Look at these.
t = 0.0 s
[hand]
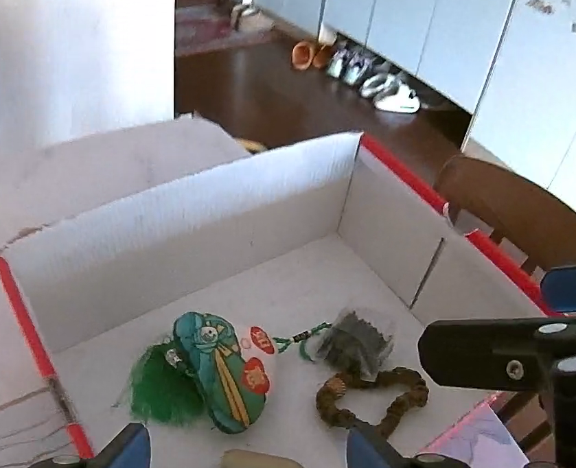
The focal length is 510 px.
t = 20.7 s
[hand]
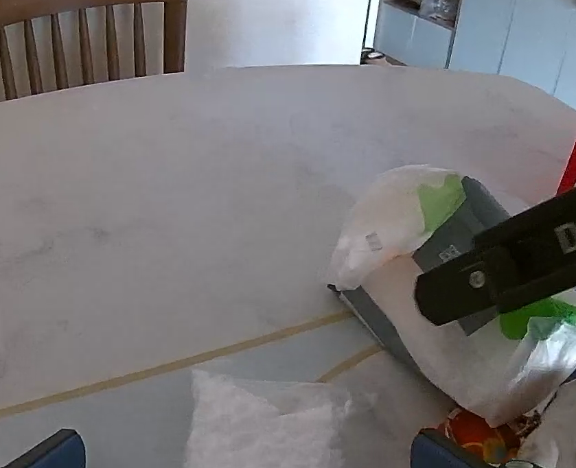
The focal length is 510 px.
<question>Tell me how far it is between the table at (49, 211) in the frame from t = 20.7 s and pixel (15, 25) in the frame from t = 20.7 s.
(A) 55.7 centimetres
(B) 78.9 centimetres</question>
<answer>(B)</answer>
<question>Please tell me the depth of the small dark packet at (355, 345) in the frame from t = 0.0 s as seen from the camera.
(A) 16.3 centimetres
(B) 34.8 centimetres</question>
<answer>(B)</answer>
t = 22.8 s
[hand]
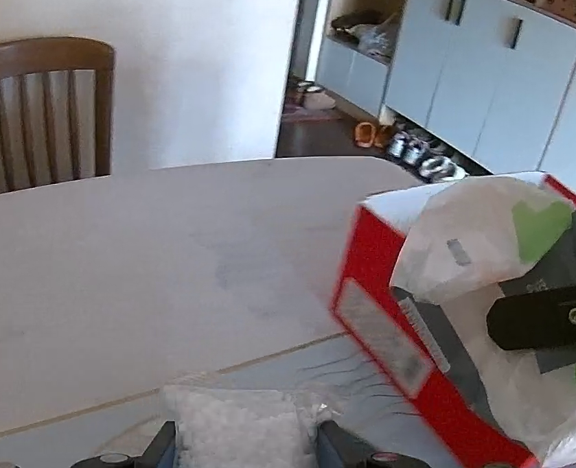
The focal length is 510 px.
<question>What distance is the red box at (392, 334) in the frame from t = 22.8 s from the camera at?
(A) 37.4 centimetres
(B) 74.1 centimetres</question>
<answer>(A)</answer>
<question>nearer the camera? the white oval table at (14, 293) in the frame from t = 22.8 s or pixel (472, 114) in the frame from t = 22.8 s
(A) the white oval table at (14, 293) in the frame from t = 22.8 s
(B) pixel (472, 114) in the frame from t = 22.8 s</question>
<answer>(A)</answer>
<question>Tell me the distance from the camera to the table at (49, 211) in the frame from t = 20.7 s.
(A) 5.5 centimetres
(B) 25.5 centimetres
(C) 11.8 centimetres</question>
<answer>(B)</answer>
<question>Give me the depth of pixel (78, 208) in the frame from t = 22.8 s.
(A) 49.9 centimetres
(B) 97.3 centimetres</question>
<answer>(A)</answer>
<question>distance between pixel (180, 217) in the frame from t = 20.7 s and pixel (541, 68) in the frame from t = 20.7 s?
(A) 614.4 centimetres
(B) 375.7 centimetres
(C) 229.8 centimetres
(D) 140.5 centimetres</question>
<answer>(C)</answer>
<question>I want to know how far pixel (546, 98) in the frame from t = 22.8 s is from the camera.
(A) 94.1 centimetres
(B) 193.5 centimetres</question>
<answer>(B)</answer>
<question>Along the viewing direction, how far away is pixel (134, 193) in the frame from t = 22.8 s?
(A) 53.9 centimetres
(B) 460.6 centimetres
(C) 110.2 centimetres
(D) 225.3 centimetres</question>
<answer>(A)</answer>
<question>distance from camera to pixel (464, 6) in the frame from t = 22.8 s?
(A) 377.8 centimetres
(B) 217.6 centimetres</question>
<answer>(B)</answer>
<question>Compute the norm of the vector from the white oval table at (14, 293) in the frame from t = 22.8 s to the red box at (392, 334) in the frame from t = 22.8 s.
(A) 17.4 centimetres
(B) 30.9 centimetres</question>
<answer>(B)</answer>
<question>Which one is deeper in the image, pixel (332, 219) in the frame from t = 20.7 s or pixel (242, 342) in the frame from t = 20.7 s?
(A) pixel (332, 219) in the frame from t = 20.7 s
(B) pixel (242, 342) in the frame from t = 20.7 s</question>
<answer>(A)</answer>
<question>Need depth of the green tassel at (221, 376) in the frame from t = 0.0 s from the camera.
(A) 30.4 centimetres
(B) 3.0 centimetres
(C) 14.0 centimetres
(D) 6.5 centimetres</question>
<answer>(A)</answer>
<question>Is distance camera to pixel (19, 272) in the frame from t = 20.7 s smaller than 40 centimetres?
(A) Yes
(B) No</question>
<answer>(A)</answer>
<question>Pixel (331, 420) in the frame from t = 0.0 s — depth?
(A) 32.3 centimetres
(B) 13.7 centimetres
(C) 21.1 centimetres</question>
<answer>(A)</answer>
